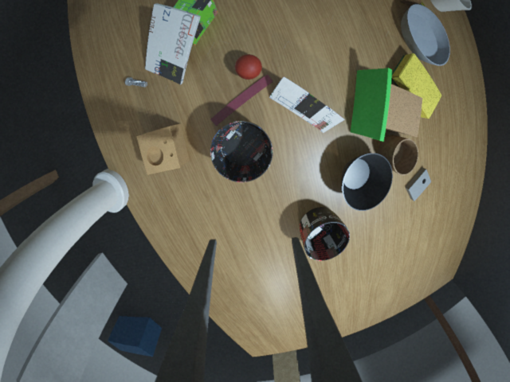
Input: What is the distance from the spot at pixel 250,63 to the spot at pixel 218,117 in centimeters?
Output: Roughly 10.1 cm.
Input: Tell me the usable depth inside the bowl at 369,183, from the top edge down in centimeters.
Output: Roughly 4.9 cm.
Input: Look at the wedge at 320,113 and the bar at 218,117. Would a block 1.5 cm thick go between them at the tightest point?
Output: No.
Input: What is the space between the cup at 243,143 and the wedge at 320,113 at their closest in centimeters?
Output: Roughly 5.2 cm.
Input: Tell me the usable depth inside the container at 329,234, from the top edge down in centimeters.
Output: Roughly 6.0 cm.
